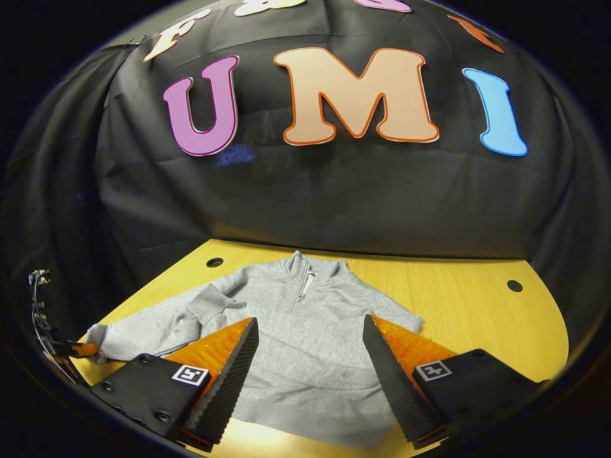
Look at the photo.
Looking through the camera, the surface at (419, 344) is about 4 inches away.
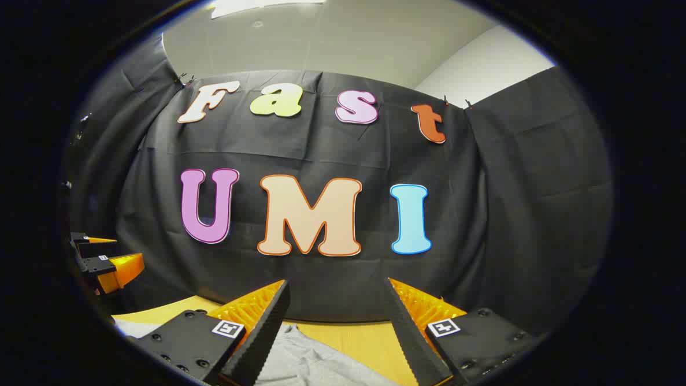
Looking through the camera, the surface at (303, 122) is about 31 inches away.
